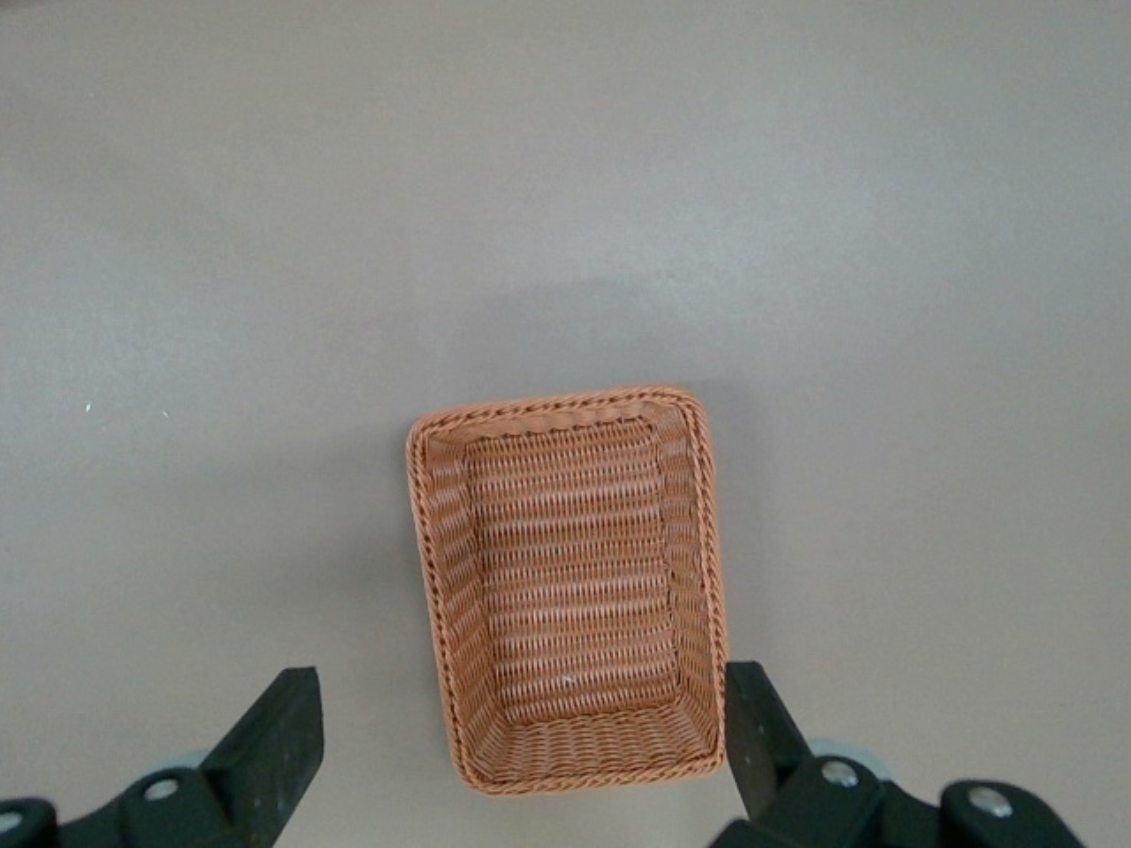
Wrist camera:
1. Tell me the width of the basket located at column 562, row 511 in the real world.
Roughly 9.5 in.
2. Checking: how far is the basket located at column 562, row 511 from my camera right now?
23.9 in.
